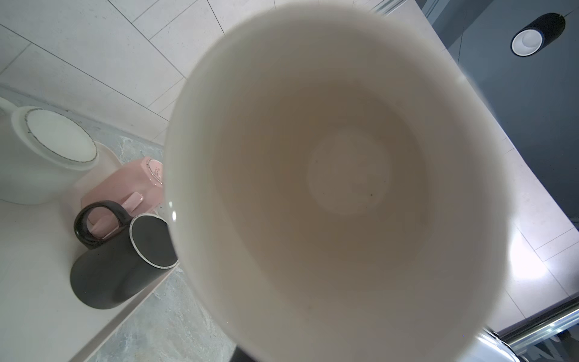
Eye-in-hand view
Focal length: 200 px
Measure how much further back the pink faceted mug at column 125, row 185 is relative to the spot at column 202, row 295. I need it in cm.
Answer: About 23.4 cm.
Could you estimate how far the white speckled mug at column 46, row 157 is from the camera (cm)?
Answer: About 21.6 cm.
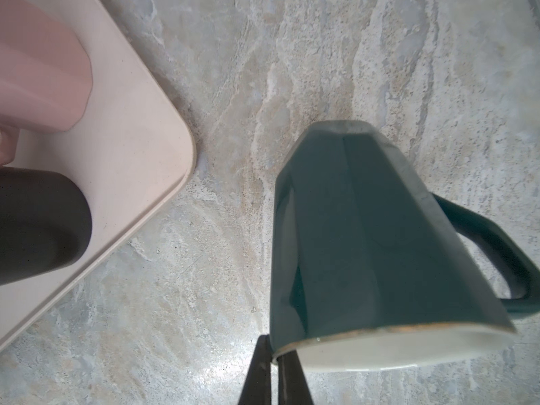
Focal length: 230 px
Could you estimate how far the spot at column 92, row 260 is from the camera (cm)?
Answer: About 21.1 cm.
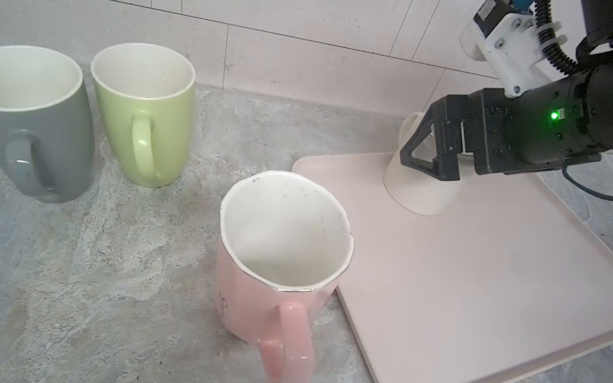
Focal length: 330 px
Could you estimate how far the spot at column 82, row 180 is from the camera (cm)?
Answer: About 28.3 cm.
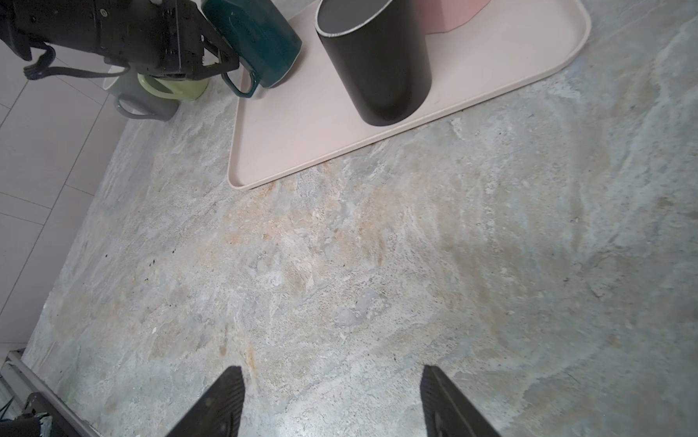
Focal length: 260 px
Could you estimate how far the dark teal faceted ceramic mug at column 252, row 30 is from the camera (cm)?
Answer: About 33.8 cm.
